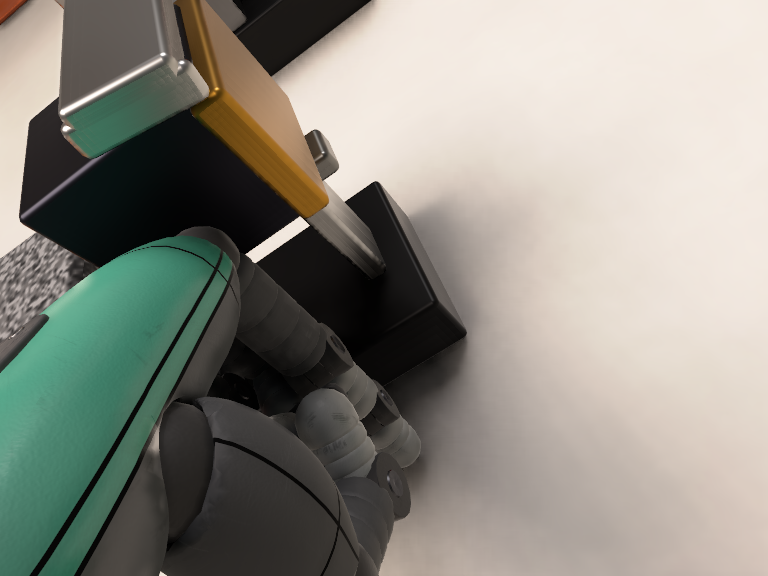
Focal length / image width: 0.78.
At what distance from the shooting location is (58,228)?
0.138 m

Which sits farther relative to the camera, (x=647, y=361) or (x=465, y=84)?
(x=465, y=84)

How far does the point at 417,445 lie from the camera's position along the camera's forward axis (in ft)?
0.612

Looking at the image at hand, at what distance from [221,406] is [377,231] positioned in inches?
4.79

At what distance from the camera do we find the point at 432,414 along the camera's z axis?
20.0cm

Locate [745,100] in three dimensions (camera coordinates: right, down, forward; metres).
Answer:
(0.118, -0.061, 0.197)

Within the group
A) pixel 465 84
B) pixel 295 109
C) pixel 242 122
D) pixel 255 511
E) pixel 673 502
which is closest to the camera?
pixel 255 511

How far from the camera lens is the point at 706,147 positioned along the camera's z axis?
7.73 inches

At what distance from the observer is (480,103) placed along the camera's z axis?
256 millimetres

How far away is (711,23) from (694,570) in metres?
0.184

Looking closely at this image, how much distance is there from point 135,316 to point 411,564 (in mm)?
122

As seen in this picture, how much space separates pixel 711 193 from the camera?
188mm

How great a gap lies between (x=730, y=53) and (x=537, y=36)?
0.078 meters

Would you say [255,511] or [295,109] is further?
[295,109]

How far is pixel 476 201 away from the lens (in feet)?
0.763

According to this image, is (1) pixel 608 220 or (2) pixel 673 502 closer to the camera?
(2) pixel 673 502

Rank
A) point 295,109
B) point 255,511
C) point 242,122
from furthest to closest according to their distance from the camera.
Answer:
point 295,109
point 242,122
point 255,511

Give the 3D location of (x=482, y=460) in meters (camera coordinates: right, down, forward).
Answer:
(0.030, 0.053, 0.184)

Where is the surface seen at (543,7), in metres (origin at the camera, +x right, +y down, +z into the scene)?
(0.070, -0.123, 0.265)

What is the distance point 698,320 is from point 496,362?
0.061 m

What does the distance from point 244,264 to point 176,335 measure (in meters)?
0.043

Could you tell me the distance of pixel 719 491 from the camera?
0.497 feet

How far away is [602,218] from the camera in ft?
0.666
